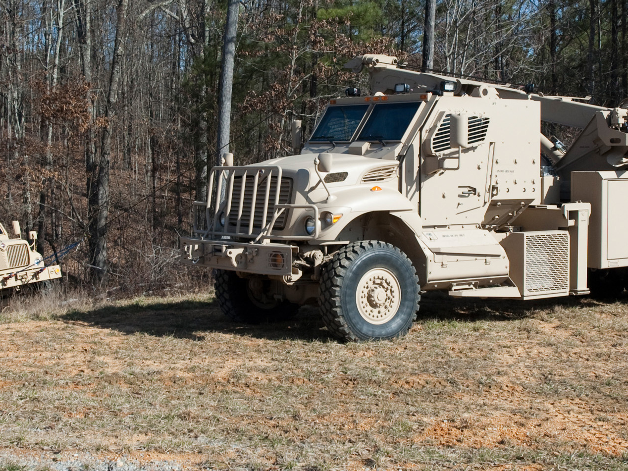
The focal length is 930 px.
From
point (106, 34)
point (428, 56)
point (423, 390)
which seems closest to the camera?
point (423, 390)

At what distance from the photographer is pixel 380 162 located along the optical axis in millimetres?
9413

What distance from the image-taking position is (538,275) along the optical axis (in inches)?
400

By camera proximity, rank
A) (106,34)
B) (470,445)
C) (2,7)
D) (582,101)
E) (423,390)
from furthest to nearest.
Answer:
1. (106,34)
2. (2,7)
3. (582,101)
4. (423,390)
5. (470,445)

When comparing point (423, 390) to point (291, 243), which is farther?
point (291, 243)

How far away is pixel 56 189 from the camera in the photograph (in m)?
25.4

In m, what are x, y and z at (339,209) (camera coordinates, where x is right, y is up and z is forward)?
(0.24, 0.25, 8.85)

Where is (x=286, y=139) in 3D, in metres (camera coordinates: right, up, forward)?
(-0.64, 2.19, 21.18)

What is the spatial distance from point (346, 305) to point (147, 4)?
2529 centimetres

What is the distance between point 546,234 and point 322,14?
1166 cm

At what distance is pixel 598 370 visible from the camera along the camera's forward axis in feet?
27.1

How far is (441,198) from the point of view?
978 centimetres

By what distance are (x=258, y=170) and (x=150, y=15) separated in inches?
1215

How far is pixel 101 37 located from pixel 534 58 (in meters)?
16.1

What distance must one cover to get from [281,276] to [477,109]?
290 cm

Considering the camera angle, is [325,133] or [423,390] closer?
[423,390]

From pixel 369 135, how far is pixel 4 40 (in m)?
17.9

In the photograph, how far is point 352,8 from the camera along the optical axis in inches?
826

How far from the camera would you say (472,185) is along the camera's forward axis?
9987mm

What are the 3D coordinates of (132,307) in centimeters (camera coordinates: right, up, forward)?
(-233, -92, 1202)

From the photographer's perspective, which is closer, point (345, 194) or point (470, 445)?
point (470, 445)

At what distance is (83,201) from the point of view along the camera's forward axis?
31591 mm

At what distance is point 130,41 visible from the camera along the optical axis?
125 feet
